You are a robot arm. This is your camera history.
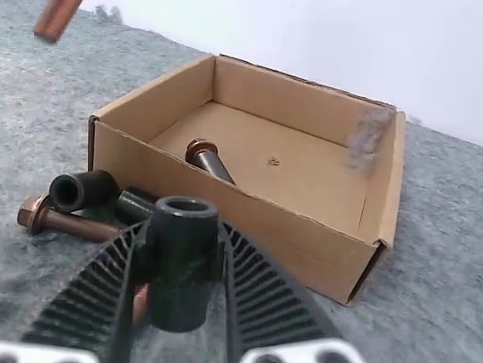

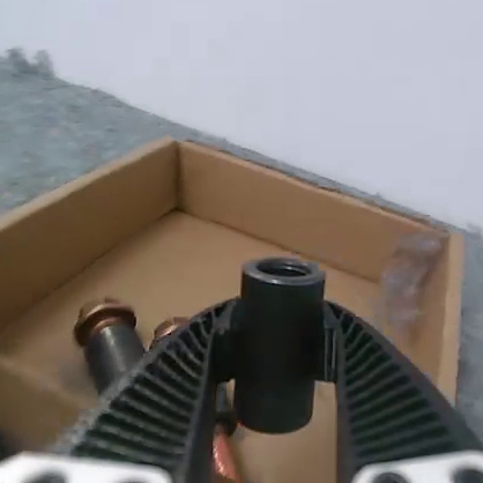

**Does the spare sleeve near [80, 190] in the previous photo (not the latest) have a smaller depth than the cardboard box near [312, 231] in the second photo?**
Yes

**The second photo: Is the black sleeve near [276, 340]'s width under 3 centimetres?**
Yes

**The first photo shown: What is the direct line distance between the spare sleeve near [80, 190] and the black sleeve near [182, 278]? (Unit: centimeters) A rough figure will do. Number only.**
10

